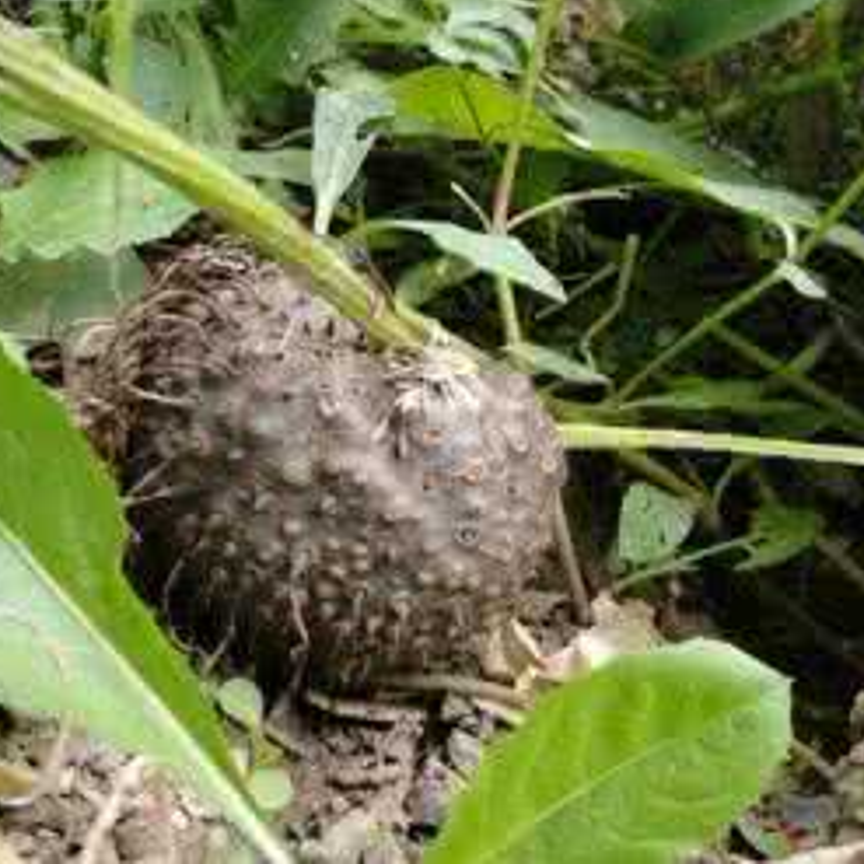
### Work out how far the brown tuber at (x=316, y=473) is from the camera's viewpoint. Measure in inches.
26.6 inches

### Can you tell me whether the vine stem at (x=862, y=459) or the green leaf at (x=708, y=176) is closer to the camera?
the vine stem

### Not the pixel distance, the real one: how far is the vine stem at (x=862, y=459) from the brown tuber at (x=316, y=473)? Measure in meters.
0.134 meters

